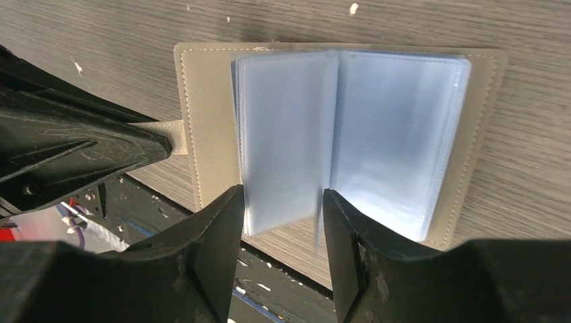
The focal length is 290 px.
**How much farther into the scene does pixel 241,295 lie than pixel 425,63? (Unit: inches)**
6.0 inches farther.

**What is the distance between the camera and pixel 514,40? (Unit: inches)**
Approximately 4.7 inches.

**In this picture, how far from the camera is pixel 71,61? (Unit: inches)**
About 11.3 inches.

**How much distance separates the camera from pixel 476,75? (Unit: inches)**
It's about 5.1 inches away.

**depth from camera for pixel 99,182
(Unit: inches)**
Somewhere near 6.3 inches.

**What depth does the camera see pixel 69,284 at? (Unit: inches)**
Approximately 1.4 inches.

